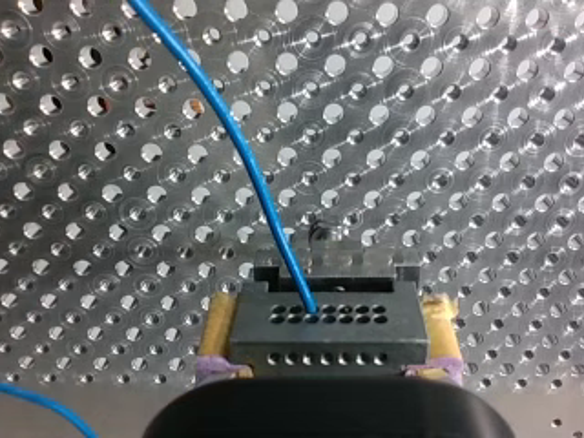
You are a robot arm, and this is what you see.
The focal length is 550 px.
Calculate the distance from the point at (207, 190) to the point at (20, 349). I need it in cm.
14.0
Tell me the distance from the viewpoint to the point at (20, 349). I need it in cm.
30.1
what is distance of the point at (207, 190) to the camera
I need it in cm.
25.9
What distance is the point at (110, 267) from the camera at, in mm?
277
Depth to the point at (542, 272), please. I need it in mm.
269
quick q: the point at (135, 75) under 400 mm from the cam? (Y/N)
Y
